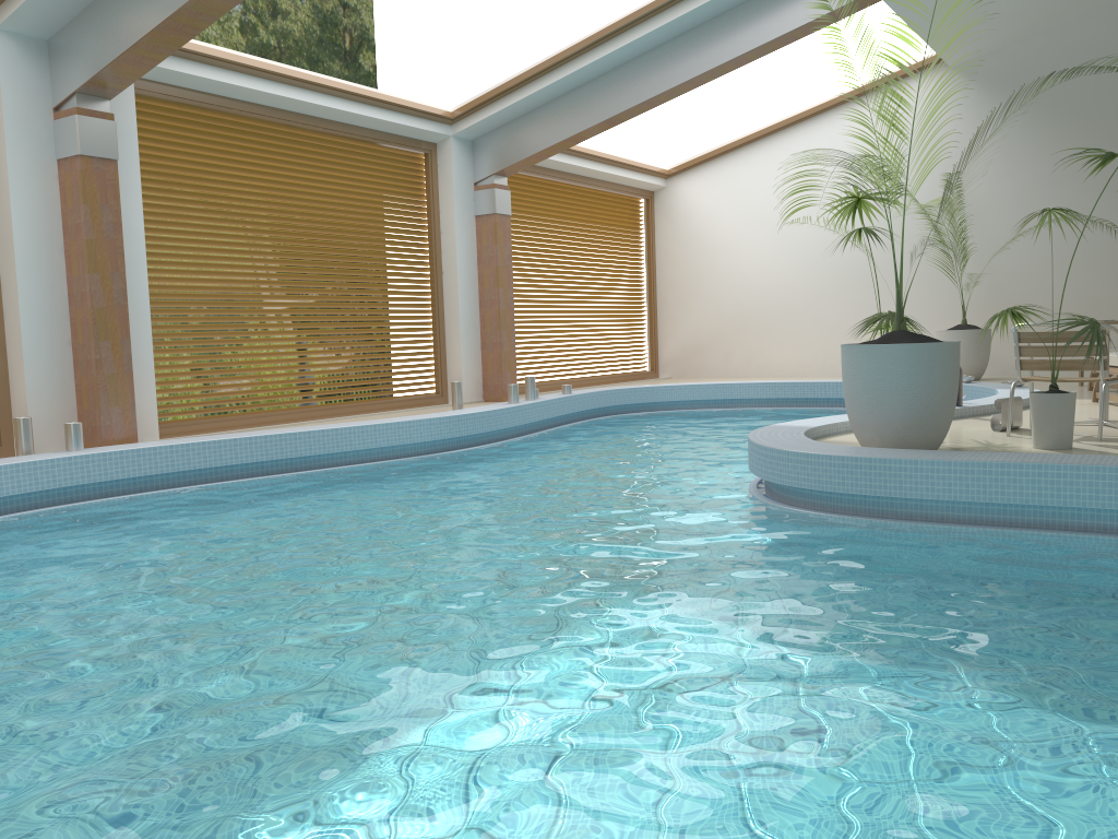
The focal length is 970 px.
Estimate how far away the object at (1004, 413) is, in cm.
667.6
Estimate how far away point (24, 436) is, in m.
6.752
